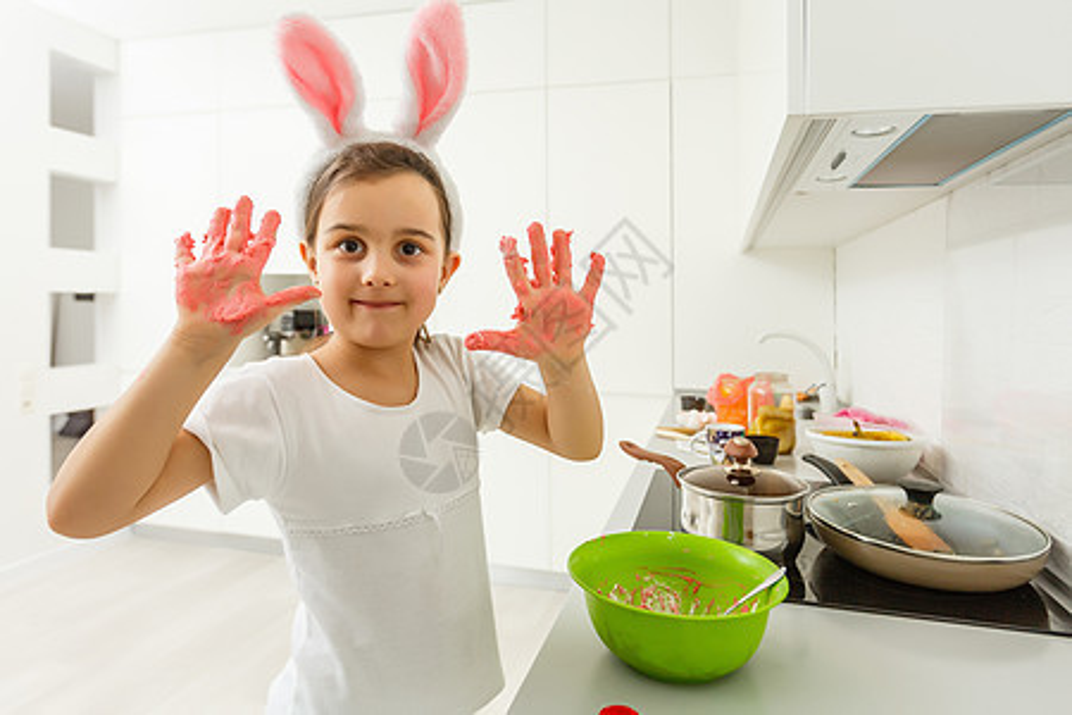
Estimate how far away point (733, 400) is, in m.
1.802
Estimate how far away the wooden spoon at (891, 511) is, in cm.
80.1
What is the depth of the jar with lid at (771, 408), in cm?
152.1
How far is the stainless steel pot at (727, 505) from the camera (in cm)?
80.4
